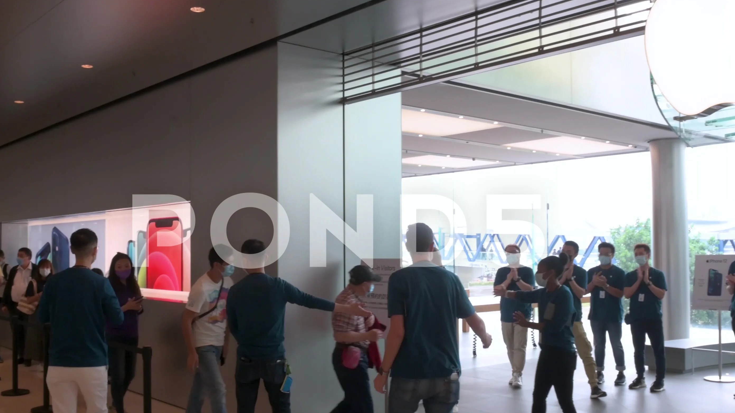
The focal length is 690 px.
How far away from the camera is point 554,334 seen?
199 inches

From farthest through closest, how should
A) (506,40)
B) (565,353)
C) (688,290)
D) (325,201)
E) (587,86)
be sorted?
(688,290)
(587,86)
(506,40)
(325,201)
(565,353)

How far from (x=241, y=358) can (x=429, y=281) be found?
4.67 ft

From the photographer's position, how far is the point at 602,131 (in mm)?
10350

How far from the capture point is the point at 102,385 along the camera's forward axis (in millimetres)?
4209

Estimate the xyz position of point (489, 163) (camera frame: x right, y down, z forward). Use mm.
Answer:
(2488, -866, 14339)

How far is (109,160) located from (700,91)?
7.21m

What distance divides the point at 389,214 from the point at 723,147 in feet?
22.8

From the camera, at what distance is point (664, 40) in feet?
7.12

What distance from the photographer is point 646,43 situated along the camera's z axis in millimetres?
2219

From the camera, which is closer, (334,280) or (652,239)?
(334,280)

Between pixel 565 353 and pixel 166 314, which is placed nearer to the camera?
pixel 565 353

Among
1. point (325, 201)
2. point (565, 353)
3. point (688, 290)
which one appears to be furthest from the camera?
point (688, 290)

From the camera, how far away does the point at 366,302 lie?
532 cm

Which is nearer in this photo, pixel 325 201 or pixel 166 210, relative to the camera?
pixel 325 201

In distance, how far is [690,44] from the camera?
212 centimetres

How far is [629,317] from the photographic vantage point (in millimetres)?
8152

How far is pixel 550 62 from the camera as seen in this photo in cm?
823

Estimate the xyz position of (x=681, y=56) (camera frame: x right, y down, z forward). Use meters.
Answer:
(0.94, -0.45, 2.14)

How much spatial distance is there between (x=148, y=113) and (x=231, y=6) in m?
2.76

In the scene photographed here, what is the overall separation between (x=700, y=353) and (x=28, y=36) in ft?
28.7

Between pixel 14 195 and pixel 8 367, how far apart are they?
3361 millimetres

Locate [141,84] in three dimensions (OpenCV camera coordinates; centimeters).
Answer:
(-240, -129, 731)
